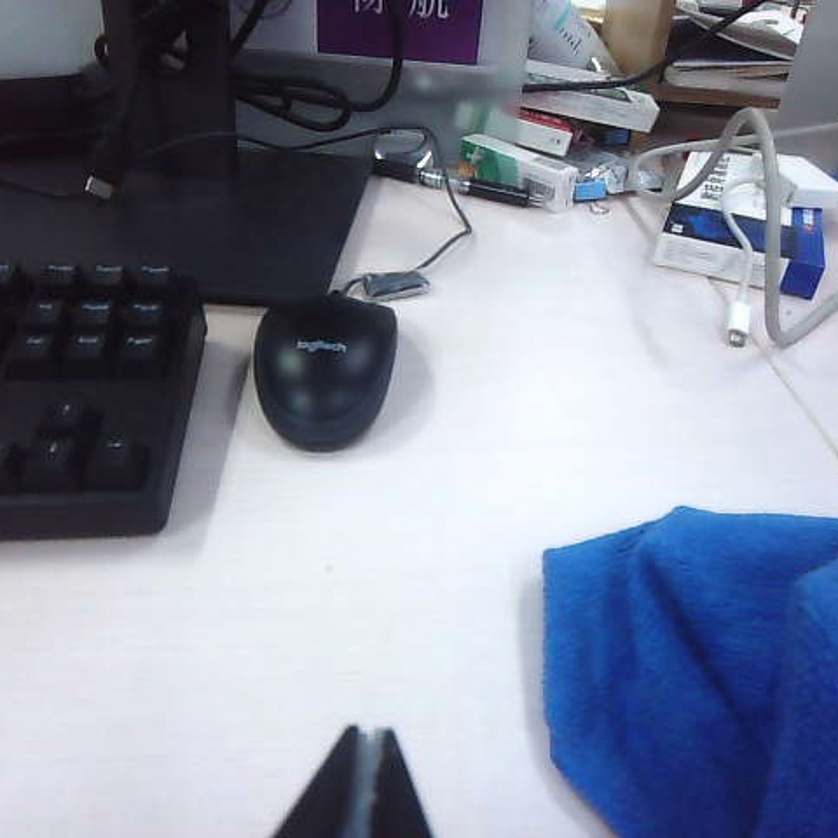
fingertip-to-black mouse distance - 23.8 cm
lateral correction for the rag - right
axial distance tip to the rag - 9.6 cm
